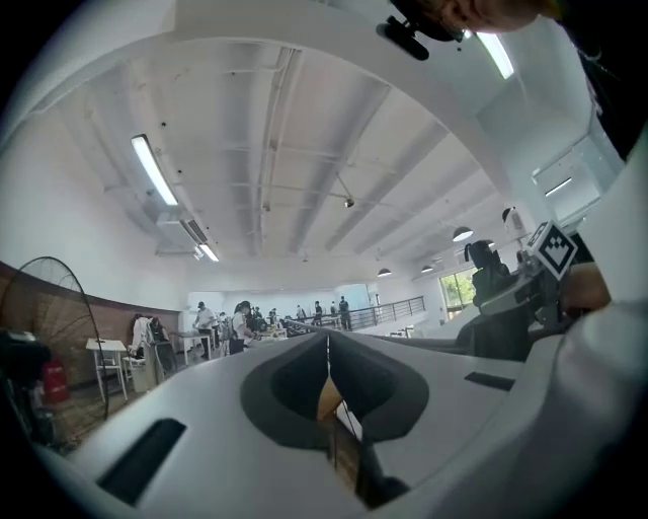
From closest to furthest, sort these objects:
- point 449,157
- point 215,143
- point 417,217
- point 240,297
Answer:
1. point 215,143
2. point 449,157
3. point 417,217
4. point 240,297

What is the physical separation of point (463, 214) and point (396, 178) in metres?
3.036

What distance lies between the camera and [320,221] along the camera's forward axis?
4.076m

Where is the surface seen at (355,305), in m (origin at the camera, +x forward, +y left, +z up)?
(5.631, -1.169, -1.780)

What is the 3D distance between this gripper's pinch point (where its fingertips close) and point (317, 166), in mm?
2786

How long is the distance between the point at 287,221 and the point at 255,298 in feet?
9.652

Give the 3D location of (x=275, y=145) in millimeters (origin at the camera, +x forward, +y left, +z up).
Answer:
(1774, 679, 1567)

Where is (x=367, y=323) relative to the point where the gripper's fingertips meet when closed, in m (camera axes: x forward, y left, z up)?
(5.408, -1.599, -2.446)

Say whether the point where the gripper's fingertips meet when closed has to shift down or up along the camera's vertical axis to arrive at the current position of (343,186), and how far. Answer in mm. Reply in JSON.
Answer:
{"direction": "up", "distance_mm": 1280}

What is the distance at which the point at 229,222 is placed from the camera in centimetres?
319.9

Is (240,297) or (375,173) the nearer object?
(375,173)

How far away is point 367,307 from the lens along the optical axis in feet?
18.566

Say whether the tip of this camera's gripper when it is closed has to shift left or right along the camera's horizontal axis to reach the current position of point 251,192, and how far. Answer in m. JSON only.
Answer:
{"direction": "left", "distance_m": 1.314}

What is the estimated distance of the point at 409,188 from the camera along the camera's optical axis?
9.825 feet

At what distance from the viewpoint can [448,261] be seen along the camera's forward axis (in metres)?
5.060

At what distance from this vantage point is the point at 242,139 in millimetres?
1557

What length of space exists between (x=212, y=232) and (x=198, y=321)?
2723mm

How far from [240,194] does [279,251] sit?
9.898 feet

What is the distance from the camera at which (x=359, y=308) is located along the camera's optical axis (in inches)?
221.42

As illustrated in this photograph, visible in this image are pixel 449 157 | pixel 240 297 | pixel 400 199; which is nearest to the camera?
pixel 449 157

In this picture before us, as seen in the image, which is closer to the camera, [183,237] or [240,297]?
[183,237]

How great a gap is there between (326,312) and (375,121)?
543.3 centimetres

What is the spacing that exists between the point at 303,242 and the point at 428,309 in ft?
20.009

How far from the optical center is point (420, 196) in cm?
330.3

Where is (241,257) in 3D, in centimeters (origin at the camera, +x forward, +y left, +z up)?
(500.0, 294.8, 3.5)

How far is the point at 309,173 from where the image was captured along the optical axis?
2.494 metres

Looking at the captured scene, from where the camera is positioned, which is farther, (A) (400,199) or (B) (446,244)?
(B) (446,244)
